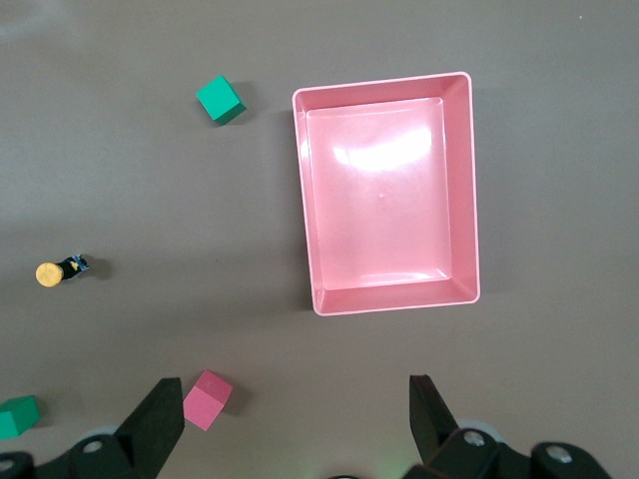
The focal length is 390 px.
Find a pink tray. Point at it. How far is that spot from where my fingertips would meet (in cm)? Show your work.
Where the fingertips would meet: at (296, 381), depth ≈ 16.4 cm
Pink tray: at (386, 298), depth ≈ 60.4 cm
Forward = object depth - fingertip depth = 60.4 - 16.4 = 44.0 cm
Right of the fingertips ≈ 11.2 cm
Down from the fingertips ≈ 3.1 cm
Straight-line distance = √(forward² + right² + down²) = √(44.0² + 11.2² + 3.1²) = 45.5 cm
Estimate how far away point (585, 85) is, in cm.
59.8
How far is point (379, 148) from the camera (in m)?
0.62
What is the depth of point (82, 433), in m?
0.72
